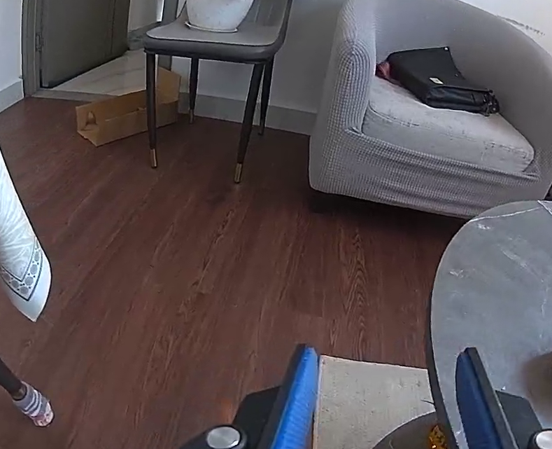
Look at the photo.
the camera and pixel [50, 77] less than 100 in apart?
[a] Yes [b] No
[a] Yes
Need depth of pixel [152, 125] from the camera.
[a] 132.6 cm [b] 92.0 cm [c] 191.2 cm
[a] 132.6 cm
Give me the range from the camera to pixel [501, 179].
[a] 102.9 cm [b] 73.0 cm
[a] 102.9 cm
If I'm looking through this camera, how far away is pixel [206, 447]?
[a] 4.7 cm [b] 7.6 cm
[b] 7.6 cm
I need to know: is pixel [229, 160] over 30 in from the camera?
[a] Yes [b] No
[a] Yes
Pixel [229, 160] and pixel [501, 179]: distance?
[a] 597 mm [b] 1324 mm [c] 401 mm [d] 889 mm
[d] 889 mm
